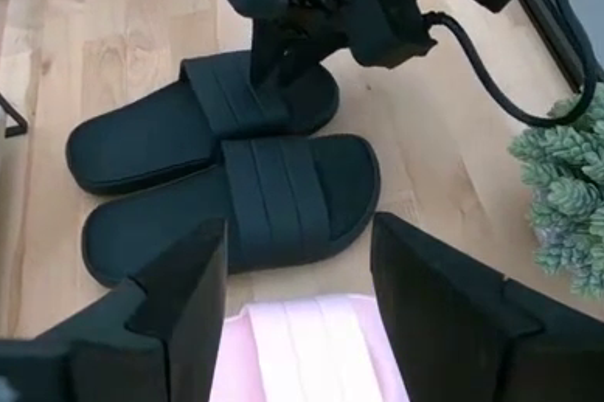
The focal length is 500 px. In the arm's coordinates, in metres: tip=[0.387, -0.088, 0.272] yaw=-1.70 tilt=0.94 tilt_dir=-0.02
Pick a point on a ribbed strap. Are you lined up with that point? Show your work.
Ribbed strap: pixel (244, 109)
Where the gripper would land if lowered straight down: (320, 382)
Error right in the image ≈ -0.047 m
Error up in the image ≈ 0.203 m
Image right, in the arm's axes = (cos(yaw), sin(yaw)) = (cos(-1.70), sin(-1.70)) = (-0.129, -0.992)
Image up, in the arm's axes = (-sin(yaw), cos(yaw)) = (0.992, -0.129)
Move = error right * image right + error up * image up = -0.047 * (-0.129, -0.992) + 0.203 * (0.992, -0.129) = (0.207, 0.020) m
New position = tip + move = (0.387, -0.088) + (0.207, 0.020) = (0.594, -0.068) m
Distance to move = sqrt(0.207^2 + 0.020^2) = 0.208 m
Lined up (within 0.02 m)? 0.208 >= 0.02, so no
